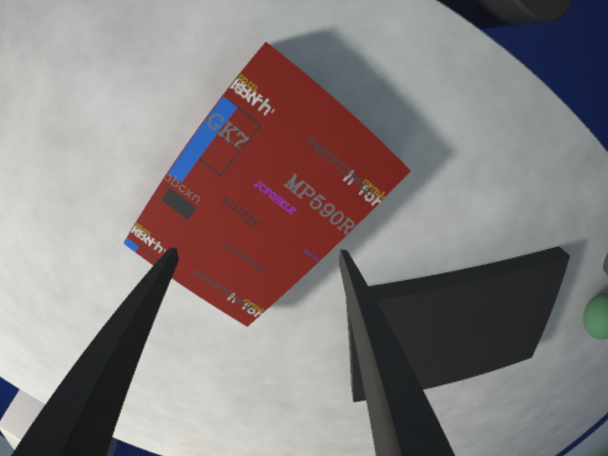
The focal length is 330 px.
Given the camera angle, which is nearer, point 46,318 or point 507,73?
point 507,73

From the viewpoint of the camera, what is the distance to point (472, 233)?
28.6 centimetres

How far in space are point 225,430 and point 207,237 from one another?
367mm

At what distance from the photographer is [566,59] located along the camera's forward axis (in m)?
0.72

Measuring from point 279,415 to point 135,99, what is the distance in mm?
428

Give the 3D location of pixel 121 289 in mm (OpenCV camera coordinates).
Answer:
(-191, 67, 306)

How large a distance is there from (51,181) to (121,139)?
0.10 metres

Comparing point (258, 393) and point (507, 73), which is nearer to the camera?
point (507, 73)

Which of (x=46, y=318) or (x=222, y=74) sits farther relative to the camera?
(x=46, y=318)

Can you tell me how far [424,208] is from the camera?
0.894 ft

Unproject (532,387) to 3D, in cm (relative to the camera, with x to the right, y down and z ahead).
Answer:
(40.3, 28.4, 43.7)

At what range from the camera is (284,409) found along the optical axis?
407 mm

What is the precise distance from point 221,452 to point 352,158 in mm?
552

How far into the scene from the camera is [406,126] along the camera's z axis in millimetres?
239

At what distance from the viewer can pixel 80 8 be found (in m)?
0.18

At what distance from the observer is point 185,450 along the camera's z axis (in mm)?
487

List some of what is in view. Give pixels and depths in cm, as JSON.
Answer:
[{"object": "ball", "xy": [603, 316], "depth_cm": 30.1}, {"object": "book", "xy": [264, 189], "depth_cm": 23.6}, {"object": "box", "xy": [469, 317], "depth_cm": 30.5}]

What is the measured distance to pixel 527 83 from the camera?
22.1cm
